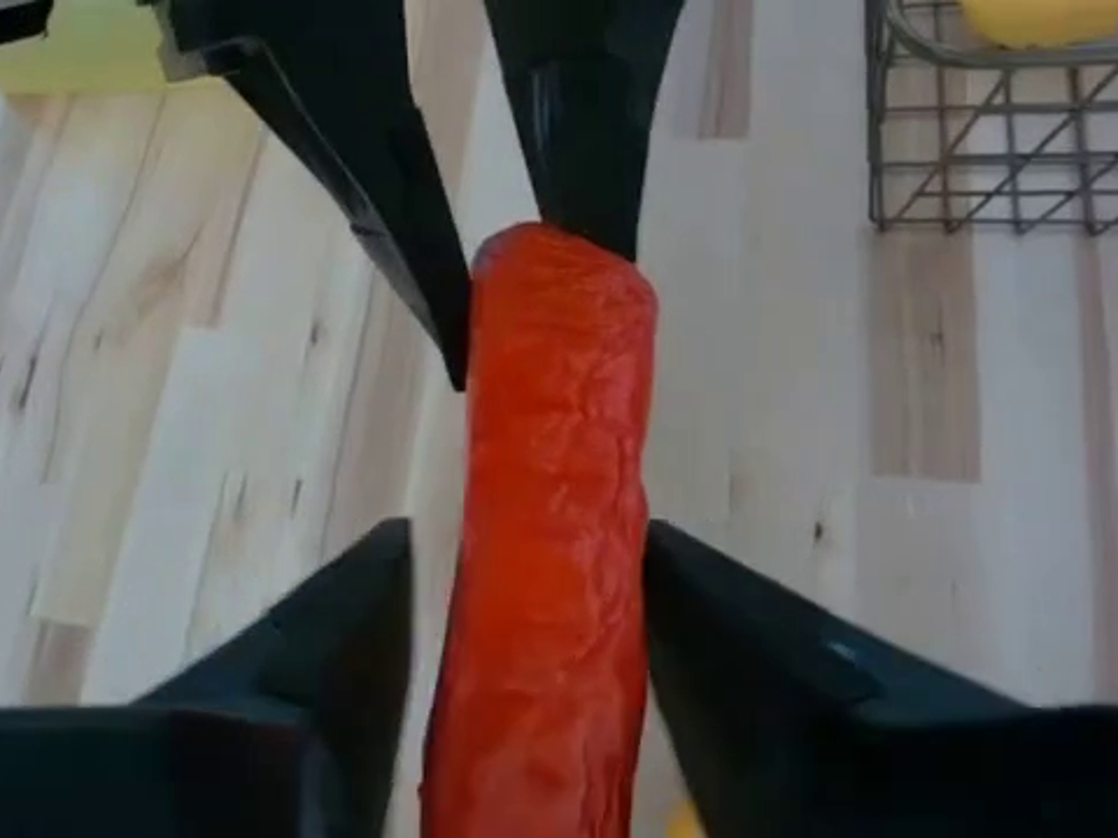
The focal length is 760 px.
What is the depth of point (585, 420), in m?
0.109
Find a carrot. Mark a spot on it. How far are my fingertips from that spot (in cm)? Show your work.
Where the fingertips would meet: at (522, 558), depth ≈ 11.0 cm
Carrot: at (541, 694), depth ≈ 8.9 cm
Ahead = object depth − fingertip depth = 8.9 − 11.0 = -2.1 cm
Right of the fingertips ≈ 0.0 cm
Down from the fingertips ≈ 1.3 cm
Total distance = √(ahead² + right² + down²) = √((-2.1)² + 0.0² + 1.3²) = 2.5 cm
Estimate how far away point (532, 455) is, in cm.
10.6
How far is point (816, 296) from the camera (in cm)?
31.4
